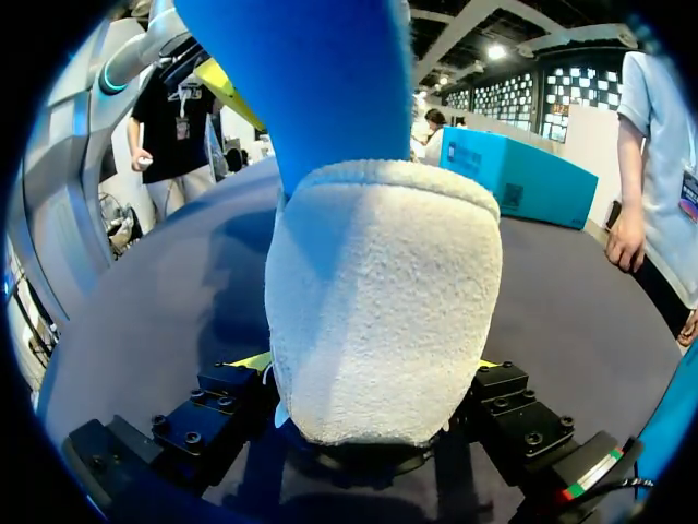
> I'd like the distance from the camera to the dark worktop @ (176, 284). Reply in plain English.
The camera is 18.4 centimeters from the dark worktop @ (176, 284).
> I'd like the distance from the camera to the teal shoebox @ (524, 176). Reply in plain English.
The camera is 30.7 centimeters from the teal shoebox @ (524, 176).
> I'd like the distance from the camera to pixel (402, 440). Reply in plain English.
The camera is 5.6 centimeters from pixel (402, 440).
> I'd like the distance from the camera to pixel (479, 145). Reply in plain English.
The camera is 36.9 centimeters from pixel (479, 145).
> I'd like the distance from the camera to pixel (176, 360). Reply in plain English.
The camera is 11.7 centimeters from pixel (176, 360).
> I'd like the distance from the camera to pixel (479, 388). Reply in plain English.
The camera is 6.6 centimeters from pixel (479, 388).
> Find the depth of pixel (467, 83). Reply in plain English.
444.3 centimeters or so.
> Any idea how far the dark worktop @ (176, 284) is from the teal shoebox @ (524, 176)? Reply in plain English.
Close to 52.7 centimeters.
